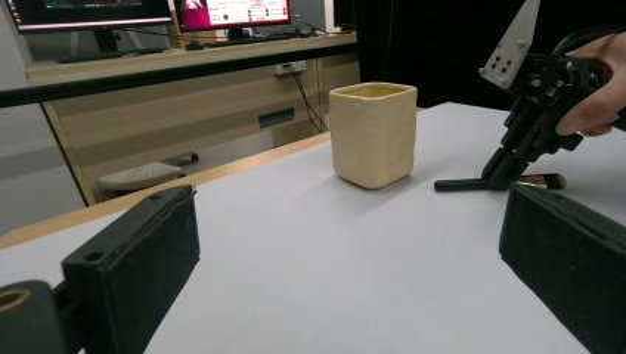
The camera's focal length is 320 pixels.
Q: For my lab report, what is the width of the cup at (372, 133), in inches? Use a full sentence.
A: In reality, the cup at (372, 133) is 3.9 inches wide.
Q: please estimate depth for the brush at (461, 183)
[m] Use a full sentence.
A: The brush at (461, 183) is at a depth of 0.362 meters.
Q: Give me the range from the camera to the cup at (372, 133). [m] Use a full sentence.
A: Looking through the camera, the cup at (372, 133) is about 0.341 meters away.
